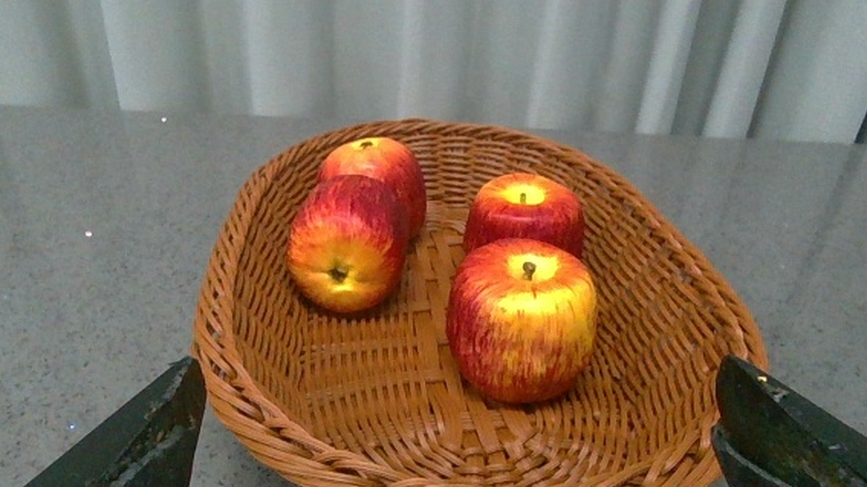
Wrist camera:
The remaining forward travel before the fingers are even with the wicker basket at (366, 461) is 5 cm.
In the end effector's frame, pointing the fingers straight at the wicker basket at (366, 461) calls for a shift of 2 cm left and 8 cm down.
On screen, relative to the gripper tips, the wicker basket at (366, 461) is lower.
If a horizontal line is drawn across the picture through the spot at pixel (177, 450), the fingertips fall above it.
